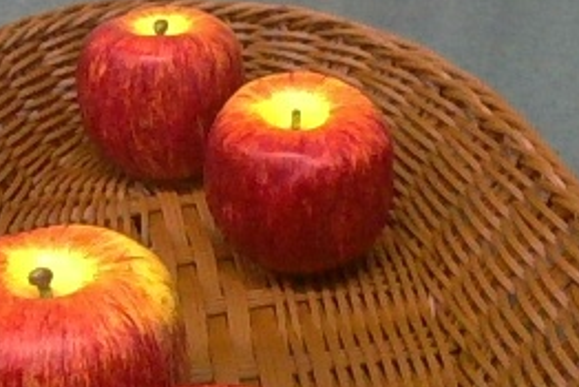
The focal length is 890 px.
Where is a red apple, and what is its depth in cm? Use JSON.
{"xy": [158, 67], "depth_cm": 34.4}
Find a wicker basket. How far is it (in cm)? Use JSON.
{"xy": [462, 354], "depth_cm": 29.3}
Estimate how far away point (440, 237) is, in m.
0.33
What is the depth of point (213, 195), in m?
0.32
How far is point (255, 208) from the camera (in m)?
0.30
